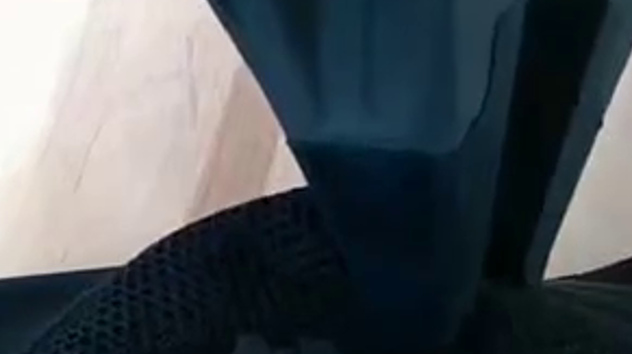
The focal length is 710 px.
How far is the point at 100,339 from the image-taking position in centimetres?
10.9

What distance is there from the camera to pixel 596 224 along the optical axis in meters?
0.193

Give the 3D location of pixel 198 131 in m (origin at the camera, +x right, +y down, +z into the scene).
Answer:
(-0.030, -0.011, 0.176)

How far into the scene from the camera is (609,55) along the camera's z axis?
102 millimetres

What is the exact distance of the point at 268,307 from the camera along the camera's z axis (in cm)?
11.5

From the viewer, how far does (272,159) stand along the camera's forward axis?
17.6cm

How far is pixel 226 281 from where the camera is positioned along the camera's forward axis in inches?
4.56

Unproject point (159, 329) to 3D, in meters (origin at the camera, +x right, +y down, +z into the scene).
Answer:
(-0.025, 0.025, 0.111)

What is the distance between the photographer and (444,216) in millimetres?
102

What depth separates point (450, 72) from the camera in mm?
87

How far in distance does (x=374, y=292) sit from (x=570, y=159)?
0.115ft

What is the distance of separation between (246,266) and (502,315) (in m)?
0.043

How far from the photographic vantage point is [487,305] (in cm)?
12.1

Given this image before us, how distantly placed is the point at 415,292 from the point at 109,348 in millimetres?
49

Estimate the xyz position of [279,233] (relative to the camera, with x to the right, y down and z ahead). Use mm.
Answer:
(-6, 10, 120)
